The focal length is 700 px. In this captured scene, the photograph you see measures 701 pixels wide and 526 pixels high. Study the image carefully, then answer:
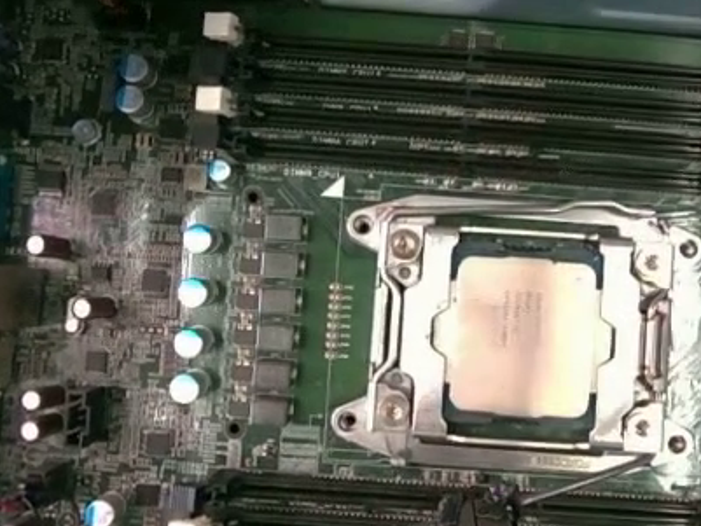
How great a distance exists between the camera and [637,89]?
0.633ft

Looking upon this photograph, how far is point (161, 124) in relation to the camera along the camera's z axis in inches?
8.21

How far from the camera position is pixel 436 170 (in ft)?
0.651

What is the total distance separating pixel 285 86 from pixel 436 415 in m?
0.102

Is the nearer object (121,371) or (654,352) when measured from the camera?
(654,352)

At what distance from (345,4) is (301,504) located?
0.475 feet

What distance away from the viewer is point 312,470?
0.658 feet

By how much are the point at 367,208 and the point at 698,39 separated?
109mm

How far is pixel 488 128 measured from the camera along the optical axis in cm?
19.6

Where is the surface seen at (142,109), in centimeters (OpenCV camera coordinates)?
(-5.8, -4.4, 20.3)

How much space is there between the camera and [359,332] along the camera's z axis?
0.201 m

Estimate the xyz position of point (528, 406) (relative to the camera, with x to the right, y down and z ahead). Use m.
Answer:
(0.049, 0.040, 0.187)

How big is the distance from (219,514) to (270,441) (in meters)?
0.023

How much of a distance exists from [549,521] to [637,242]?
0.083 meters

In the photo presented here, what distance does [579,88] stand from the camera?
0.195 metres

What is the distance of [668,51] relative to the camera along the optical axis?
0.193 meters

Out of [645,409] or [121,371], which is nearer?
[645,409]

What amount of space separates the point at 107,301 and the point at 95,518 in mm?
59

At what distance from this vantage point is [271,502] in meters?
0.198

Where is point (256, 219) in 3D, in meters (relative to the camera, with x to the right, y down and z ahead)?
(-0.027, -0.013, 0.205)
